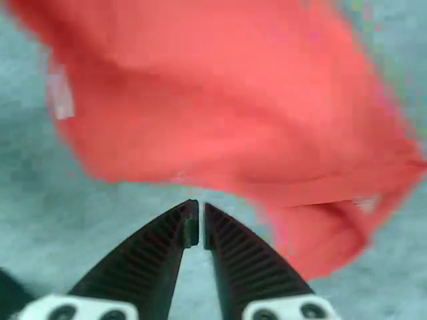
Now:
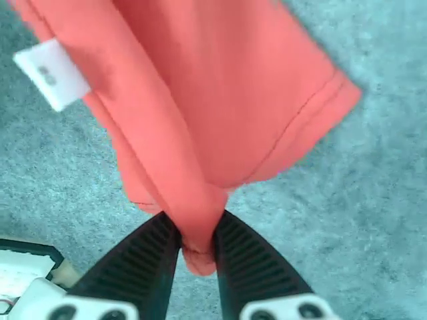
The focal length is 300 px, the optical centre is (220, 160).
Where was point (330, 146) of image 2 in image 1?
[392, 228]
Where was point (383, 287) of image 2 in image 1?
out of view
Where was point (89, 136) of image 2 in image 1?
hidden
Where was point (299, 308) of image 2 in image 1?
on the gripper
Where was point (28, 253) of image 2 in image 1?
out of view
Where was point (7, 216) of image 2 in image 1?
hidden
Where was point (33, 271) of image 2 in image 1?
out of view
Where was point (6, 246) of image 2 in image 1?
out of view
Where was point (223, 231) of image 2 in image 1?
on the gripper
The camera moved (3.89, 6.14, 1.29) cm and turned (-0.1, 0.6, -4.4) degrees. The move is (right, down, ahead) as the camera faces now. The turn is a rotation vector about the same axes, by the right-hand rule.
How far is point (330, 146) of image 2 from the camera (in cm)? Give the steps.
Same point in image 1: (392, 228)
Lens distortion: small
With the camera's turn undone = (392, 228) rotated by (0.1, -0.6, 4.4) degrees = (382, 240)
Disparity in y = 240 - 146 = 94 px
Pixels from centre = 240 - 160 = 80 px
Depth = (focal length * move down - pixels from centre * move ahead) / disparity = (300 * 6.14 - 80 * 1.29) / 94 = (1842 - 103.2) / 94 = 1738.8 / 94 = 18.5 cm
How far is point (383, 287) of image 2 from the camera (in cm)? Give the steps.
Same point in image 1: out of view, so can't triangulate
Estimated depth: about 24.4 cm
